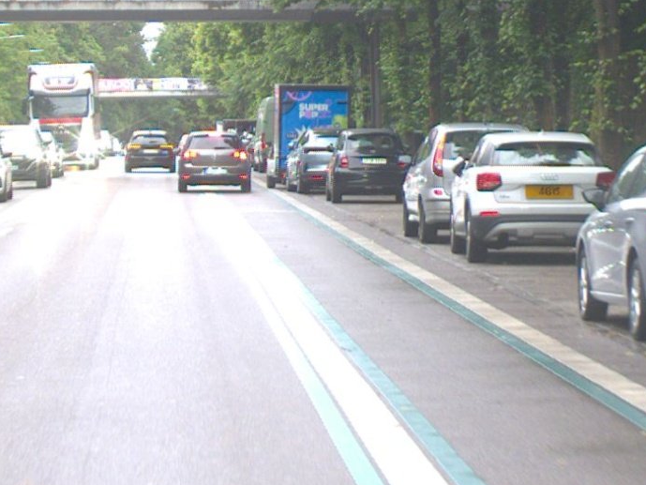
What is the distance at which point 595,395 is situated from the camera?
1824cm

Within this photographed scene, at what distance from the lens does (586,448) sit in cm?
1526

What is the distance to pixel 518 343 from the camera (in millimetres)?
22315

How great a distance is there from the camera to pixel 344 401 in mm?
17749

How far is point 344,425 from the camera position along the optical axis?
53.1 ft

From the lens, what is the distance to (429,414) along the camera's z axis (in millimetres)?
17170

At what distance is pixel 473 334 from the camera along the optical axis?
23405mm
